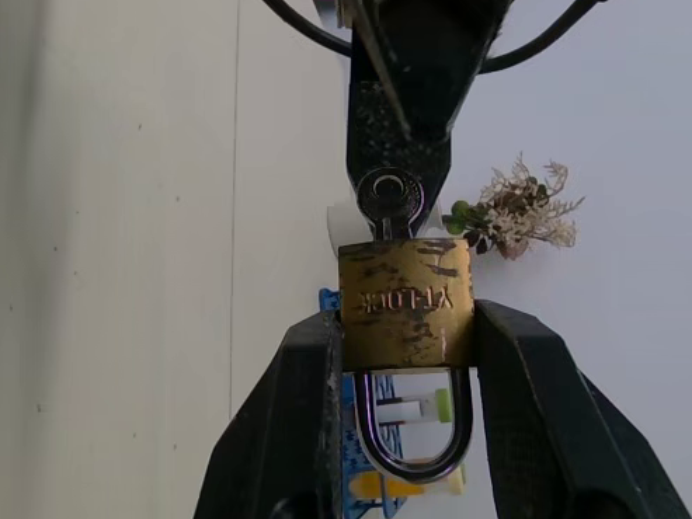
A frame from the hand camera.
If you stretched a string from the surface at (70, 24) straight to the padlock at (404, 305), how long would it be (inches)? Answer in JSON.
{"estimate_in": 9.3}
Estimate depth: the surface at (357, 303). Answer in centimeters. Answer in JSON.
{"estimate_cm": 10.1}
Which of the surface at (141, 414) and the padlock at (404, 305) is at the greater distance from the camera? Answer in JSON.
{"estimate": "surface at (141, 414)"}
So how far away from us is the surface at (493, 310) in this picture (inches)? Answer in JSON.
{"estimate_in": 3.7}
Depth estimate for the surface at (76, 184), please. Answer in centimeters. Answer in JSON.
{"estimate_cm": 23.5}
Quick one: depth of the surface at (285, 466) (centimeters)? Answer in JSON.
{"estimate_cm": 6.3}
